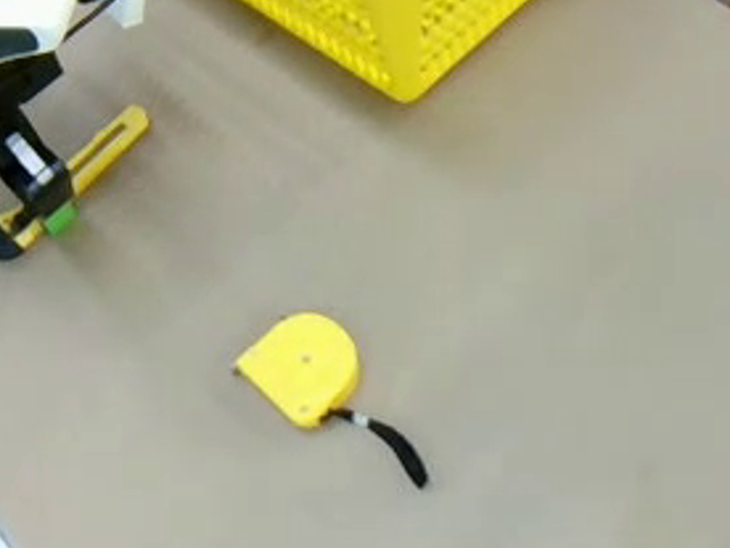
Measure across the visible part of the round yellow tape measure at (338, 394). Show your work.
Real span ≈ 12.4 cm
Edge pixels: (270, 330), (428, 479)
Span in pixels = √((428 - 270)² + (479 - 330)²) = 217 px
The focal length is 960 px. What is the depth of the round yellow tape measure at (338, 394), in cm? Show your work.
Depth = focal length · real span / span in pixels = 960 · 12.4 / 217 = 54.9 cm
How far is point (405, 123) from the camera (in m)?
0.63
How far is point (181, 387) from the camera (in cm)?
55.6
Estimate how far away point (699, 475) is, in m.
0.52
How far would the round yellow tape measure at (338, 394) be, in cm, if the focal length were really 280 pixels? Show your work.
Depth = focal length · real span / span in pixels = 280 · 12.4 / 217 = 16.0 cm
